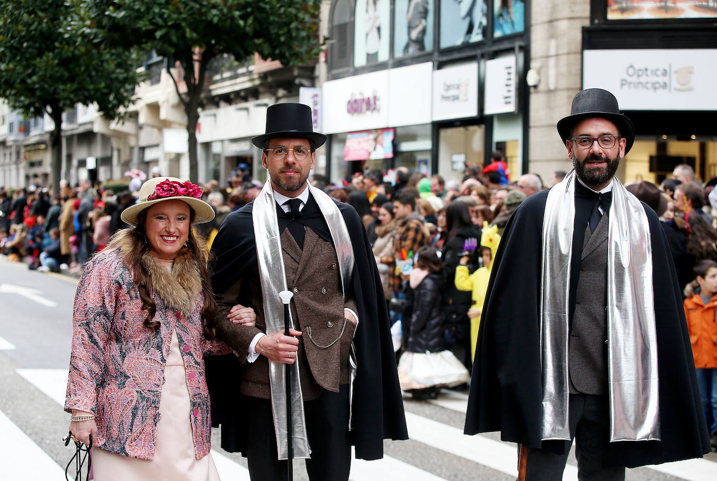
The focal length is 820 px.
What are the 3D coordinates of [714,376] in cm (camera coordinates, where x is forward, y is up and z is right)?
(621, -103, 270)

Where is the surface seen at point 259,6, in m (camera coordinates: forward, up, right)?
(13.75, 3.94, -1.66)

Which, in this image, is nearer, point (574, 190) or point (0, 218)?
point (574, 190)

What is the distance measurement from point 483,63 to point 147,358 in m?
13.5

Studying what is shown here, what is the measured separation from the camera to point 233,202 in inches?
443

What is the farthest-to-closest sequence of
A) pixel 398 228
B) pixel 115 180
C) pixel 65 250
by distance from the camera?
pixel 115 180 > pixel 65 250 > pixel 398 228

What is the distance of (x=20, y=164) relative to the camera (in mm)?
53658

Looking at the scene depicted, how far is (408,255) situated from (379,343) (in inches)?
177

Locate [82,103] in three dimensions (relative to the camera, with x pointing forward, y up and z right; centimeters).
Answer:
(2116, 354, -714)

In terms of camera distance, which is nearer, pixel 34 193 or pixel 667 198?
pixel 667 198

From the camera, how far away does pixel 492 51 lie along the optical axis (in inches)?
615

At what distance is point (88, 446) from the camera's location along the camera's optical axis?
11.0 feet

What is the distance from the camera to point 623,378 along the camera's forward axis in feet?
11.2

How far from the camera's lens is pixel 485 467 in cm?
562

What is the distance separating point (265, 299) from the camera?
3.48 m

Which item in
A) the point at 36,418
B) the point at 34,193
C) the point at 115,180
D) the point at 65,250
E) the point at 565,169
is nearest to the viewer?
the point at 36,418

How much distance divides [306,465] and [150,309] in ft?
3.18

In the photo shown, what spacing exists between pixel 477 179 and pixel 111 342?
8.38 m

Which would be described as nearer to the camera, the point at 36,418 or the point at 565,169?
the point at 36,418

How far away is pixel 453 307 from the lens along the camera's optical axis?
7.69 meters

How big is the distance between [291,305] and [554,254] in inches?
45.5

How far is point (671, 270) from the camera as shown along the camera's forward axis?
3.62m

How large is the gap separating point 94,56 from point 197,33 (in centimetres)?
755
